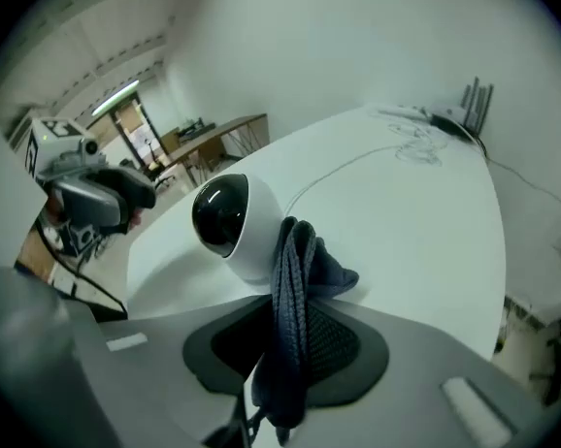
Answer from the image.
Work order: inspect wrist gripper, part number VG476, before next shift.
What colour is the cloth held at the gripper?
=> Dark navy blue
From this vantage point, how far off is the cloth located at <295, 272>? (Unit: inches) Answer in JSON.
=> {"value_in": 3.8}
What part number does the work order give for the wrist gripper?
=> VG476
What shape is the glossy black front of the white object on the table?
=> It is rounded, like an oval dome.
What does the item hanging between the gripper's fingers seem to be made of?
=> It seems to be made of soft, textured fabric.
